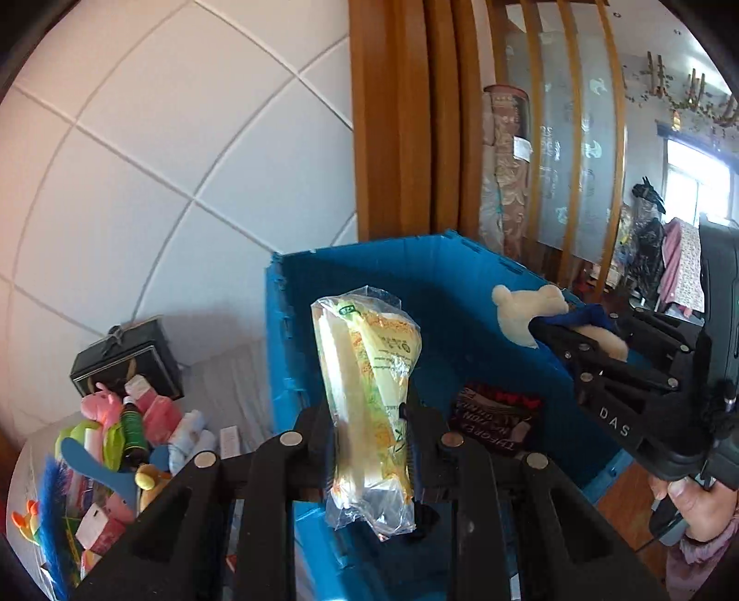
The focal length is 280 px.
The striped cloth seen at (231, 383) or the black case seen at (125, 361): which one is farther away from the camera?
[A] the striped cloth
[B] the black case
A
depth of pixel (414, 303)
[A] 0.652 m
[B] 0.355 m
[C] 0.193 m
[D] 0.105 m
A
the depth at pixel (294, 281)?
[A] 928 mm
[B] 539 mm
B
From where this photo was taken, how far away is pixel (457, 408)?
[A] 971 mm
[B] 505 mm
B
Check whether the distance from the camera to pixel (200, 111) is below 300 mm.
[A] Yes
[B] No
B
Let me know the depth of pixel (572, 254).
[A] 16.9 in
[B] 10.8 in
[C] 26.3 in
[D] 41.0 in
D
